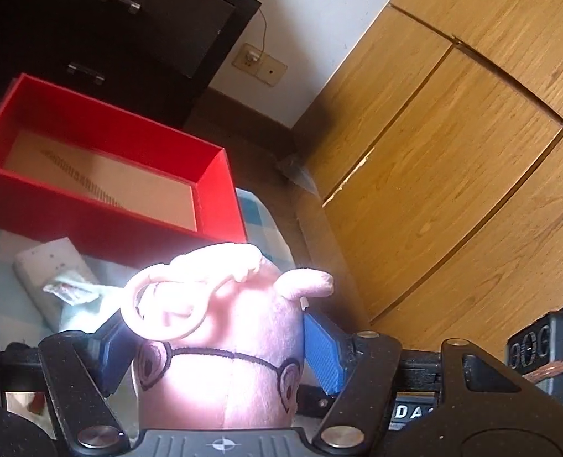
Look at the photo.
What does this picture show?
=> A gripper with blue pads holds a pink stuffed toy over a checked surface, with an open red box behind it, dark furniture at the upper left and wooden panels on the right.
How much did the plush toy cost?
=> The photo doesn't show any price, so I can't tell what the toy cost.
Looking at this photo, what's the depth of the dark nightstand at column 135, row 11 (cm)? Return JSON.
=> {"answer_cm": 73.1}
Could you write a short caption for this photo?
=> A robot gripper closes around a pink plush toy beside an open red box.
